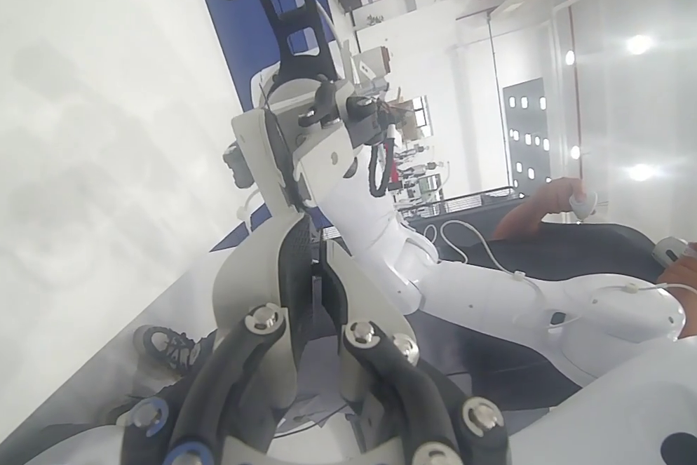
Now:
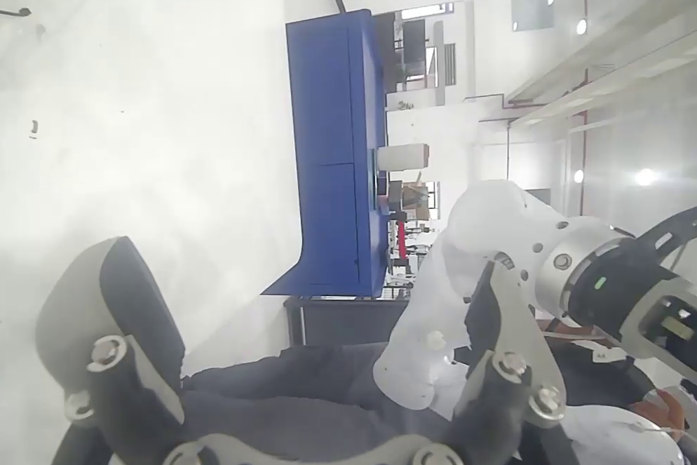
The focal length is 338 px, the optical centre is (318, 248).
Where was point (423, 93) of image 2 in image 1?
[391, 1]
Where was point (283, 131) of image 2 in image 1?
[213, 62]
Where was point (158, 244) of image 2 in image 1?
[71, 201]
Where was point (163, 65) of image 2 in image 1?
[23, 7]
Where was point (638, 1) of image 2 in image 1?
out of view
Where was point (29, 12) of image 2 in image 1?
out of view
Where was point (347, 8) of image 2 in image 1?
out of view
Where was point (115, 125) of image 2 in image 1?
out of view
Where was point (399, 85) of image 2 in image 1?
out of view
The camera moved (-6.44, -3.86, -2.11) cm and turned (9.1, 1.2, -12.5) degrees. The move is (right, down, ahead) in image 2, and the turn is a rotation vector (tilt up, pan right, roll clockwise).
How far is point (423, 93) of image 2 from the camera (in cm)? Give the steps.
In image 1: (391, 1)
Lens distortion: too large to triangulate
Depth by eye ≈ 632.7 cm
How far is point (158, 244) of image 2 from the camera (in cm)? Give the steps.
In image 1: (71, 201)
Lens distortion: too large to triangulate
Depth by eye ≈ 30.8 cm
